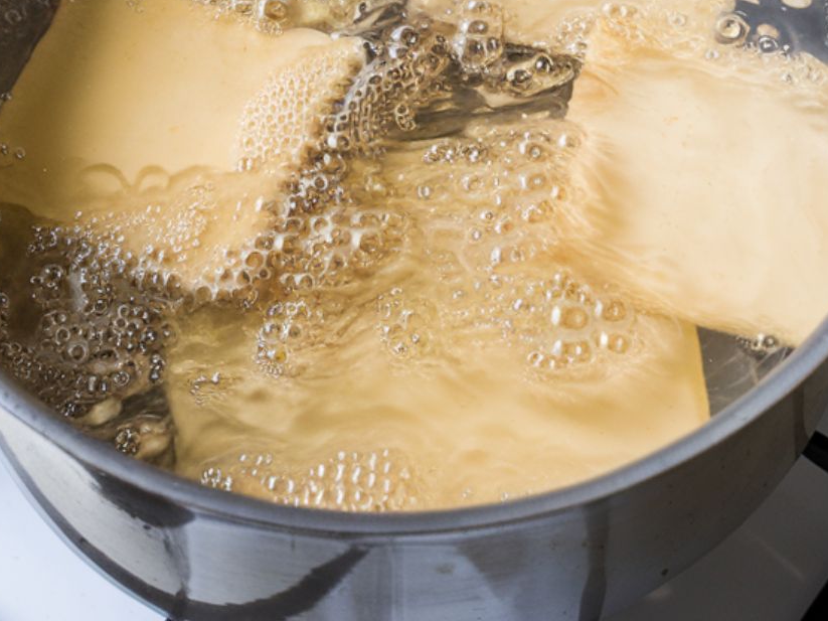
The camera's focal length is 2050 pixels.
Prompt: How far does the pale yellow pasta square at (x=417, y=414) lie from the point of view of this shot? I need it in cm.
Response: roughly 53.4 centimetres

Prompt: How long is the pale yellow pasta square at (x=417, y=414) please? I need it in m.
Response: roughly 0.138 metres

